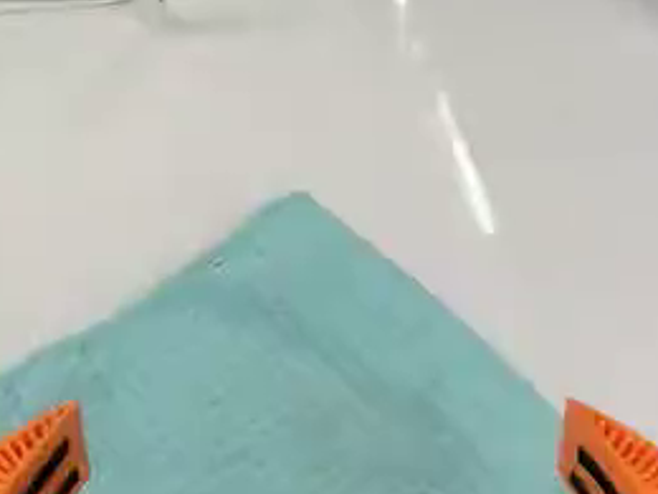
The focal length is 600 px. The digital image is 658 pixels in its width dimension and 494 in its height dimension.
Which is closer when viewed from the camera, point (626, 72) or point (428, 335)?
point (428, 335)

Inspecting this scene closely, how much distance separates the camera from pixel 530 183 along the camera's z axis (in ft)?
1.015

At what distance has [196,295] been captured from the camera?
26.2cm

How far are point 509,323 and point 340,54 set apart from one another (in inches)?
7.38

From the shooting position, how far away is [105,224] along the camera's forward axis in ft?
0.964

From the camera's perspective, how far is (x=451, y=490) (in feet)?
0.722

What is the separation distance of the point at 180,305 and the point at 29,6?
0.250 meters

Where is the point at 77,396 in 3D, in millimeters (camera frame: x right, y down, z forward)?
(-102, 60, 239)

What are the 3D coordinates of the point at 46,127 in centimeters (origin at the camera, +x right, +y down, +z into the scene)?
(-15.3, -6.4, 32.8)

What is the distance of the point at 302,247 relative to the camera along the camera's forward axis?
274 mm

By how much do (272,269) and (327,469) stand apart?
0.088 meters

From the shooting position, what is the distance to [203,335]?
0.248 meters

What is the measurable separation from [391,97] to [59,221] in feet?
0.610

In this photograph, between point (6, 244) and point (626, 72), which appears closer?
point (6, 244)

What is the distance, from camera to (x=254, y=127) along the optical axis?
0.329 meters

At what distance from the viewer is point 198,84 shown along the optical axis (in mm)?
346

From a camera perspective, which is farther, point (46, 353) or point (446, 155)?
point (446, 155)

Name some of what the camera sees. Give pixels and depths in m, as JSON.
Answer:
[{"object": "glossy white counter", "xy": [241, 82], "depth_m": 0.348}]
